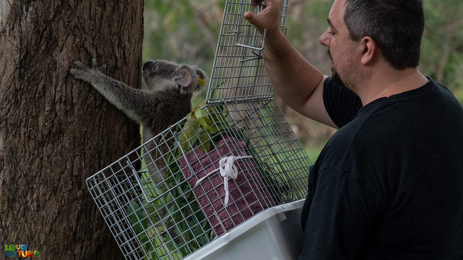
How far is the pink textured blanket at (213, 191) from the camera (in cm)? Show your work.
Edges: (197, 147), (237, 225)
Real size: about 21.9 cm
Apparent size = sqrt((237 - 197)^2 + (225 - 147)^2) = 88 px
Focal length: about 1930 px
Distance = focal length * real size / apparent size = 1930 * 21.9 / 88 = 480.3 cm
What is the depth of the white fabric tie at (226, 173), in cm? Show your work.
Edges: (251, 156), (225, 207)
Real size: about 14.3 cm
Apparent size = sqrt((251 - 225)^2 + (207 - 156)^2) = 57 px
Distance = focal length * real size / apparent size = 1930 * 14.3 / 57 = 484.2 cm
